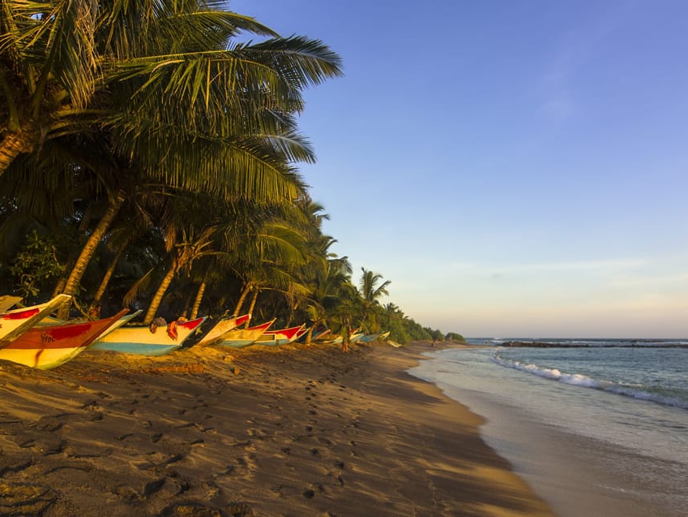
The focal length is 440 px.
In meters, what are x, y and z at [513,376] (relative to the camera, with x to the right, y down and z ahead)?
(7.45, 5.20, 19.59)

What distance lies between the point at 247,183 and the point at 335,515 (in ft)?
16.7

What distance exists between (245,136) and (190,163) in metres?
1.08

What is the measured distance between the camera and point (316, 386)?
412 inches

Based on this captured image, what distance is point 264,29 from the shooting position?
6610 mm

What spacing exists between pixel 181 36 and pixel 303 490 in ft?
21.2

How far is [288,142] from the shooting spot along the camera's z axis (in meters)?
8.54

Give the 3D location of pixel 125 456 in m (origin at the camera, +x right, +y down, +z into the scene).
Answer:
(-1.86, 1.68, 3.63)

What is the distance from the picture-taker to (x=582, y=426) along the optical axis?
8477 millimetres

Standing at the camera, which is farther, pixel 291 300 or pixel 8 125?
pixel 291 300

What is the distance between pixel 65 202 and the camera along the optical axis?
954 cm

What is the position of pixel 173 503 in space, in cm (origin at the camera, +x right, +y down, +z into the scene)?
(-119, 169, 296)

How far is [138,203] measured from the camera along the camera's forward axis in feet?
33.6

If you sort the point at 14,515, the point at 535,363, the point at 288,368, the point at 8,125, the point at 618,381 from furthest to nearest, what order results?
1. the point at 535,363
2. the point at 618,381
3. the point at 288,368
4. the point at 8,125
5. the point at 14,515

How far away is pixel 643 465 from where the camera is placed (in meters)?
5.91

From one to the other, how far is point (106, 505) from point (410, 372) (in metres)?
17.5

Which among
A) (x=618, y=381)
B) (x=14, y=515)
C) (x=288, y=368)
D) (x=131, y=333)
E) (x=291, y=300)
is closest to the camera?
(x=14, y=515)

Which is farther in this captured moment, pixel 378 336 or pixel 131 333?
pixel 378 336

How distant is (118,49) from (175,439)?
17.2 feet

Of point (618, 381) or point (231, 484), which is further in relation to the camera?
point (618, 381)

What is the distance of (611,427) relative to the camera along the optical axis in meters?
8.58

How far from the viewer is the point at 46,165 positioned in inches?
309

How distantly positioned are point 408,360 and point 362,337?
23.5m
